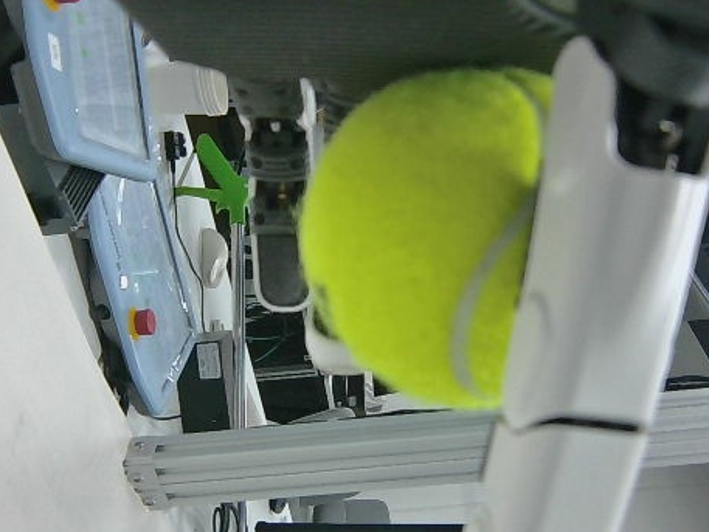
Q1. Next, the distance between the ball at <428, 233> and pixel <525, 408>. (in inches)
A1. 1.1 inches

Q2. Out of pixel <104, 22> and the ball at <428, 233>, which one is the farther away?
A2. pixel <104, 22>

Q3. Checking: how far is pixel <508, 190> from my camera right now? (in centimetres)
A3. 9.7 centimetres

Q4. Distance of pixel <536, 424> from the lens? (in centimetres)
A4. 8.4 centimetres

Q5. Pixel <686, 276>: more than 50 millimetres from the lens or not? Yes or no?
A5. yes

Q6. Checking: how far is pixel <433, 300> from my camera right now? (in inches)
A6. 4.0 inches

